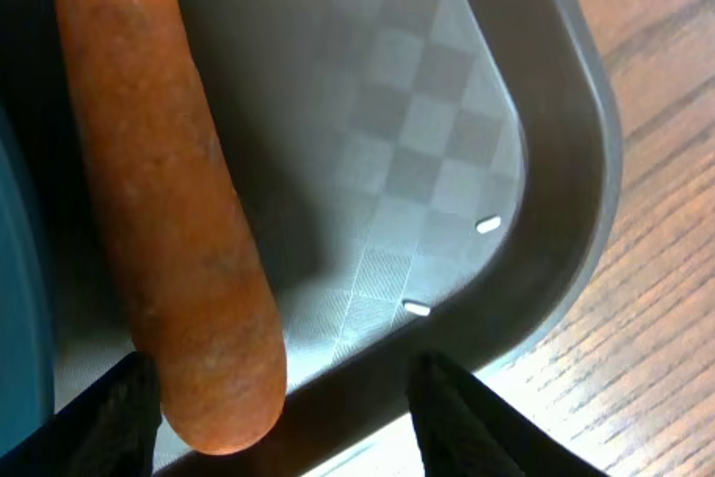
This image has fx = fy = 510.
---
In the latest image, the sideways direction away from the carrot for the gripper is right.
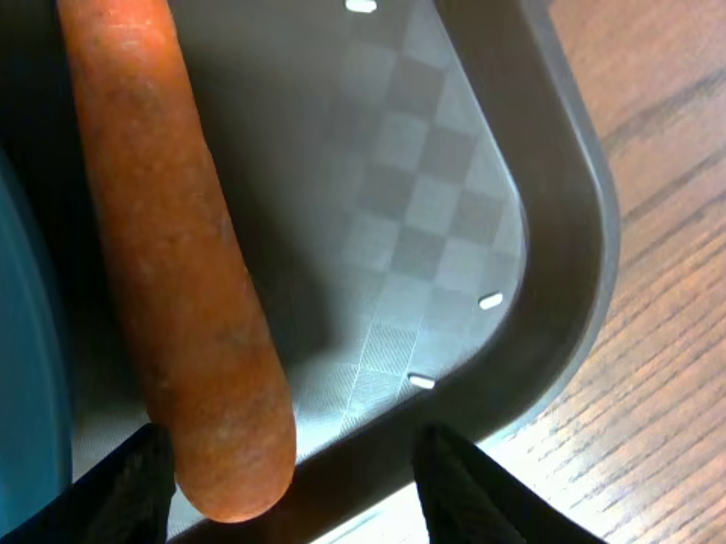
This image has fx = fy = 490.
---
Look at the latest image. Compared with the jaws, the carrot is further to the left in the image.
